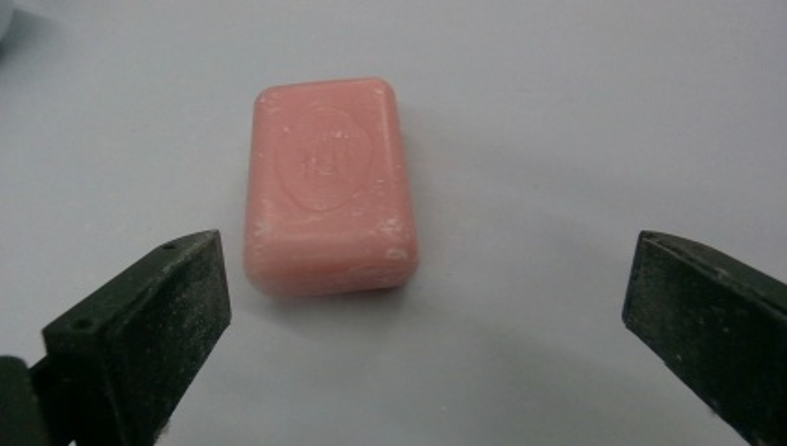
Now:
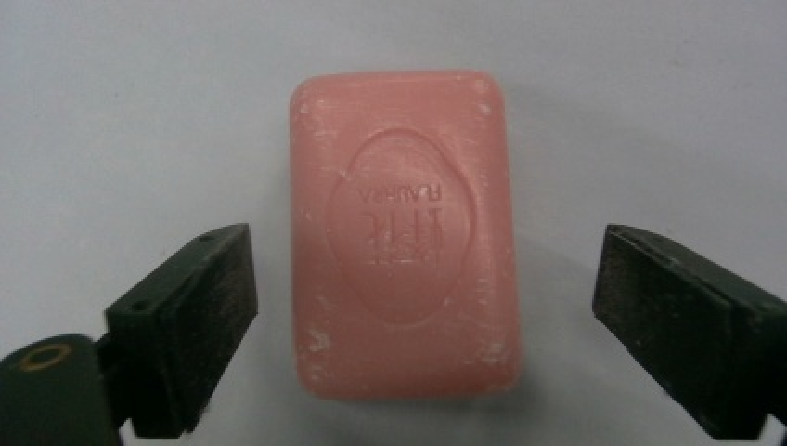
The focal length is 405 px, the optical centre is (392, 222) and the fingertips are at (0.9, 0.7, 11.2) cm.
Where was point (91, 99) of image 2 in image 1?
[115, 135]
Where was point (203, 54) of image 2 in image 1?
[200, 104]
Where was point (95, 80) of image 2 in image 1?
[120, 124]
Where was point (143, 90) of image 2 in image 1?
[154, 127]
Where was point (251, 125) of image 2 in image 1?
[230, 142]
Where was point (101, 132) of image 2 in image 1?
[117, 154]
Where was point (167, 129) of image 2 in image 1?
[168, 149]
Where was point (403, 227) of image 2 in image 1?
[324, 155]
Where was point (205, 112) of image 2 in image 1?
[196, 137]
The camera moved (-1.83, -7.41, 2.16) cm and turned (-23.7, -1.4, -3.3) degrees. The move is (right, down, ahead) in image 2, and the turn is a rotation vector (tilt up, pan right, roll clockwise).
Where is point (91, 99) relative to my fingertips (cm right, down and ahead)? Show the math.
Match in image 1: (115, 135)
Lens distortion: small
Corrected for the turn = (115, 135) rotated by (23.7, 1.4, 3.3) degrees = (84, -87)
Shift in y = -87 - 99 = -186 px
Pixels from centre = -87 - 222 = -309 px
Depth = (focal length × move down - pixels from centre × move ahead) / shift = (405 × (-7.41) - (-309) × 2.16) / (-186) = (-3001.05 - (-667.44)) / (-186) = -2333.61 / (-186) = 12.5 cm
Right of the camera = (x - centre x) × depth / focal length = (91 - 392) × 12.5 / 405 = -9.3 cm
Down from the camera = (y - centre y) × depth / focal length = (99 - 222) × 12.5 / 405 = -3.8 cm
From the fingertips = (right, down, depth) - fingertips = (-9.3, -3.8, 12.5) - (0.9, 0.7, 11.2) = (-10.2, -4.5, 1.3) cm
Is that point where the fingertips would close? no
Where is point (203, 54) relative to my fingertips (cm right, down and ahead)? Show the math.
Match in image 1: (200, 104)
Lens distortion: small
Corrected for the turn = (200, 104) rotated by (23.7, 1.4, 3.3) degrees = (179, -129)
Shift in y = -129 - 54 = -183 px
Pixels from centre = -129 - 222 = -351 px
Depth = (focal length × move down - pixels from centre × move ahead) / shift = (405 × (-7.41) - (-351) × 2.16) / (-183) = (-3001.05 - (-758.16)) / (-183) = -2242.89 / (-183) = 12.3 cm
Right of the camera = (x - centre x) × depth / focal length = (203 - 392) × 12.3 / 405 = -5.7 cm
Down from the camera = (y - centre y) × depth / focal length = (54 - 222) × 12.3 / 405 = -5.1 cm
From the fingertips = (right, down, depth) - fingertips = (-5.7, -5.1, 12.3) - (0.9, 0.7, 11.2) = (-6.6, -5.8, 1.1) cm
Is that point where the fingertips would close? no
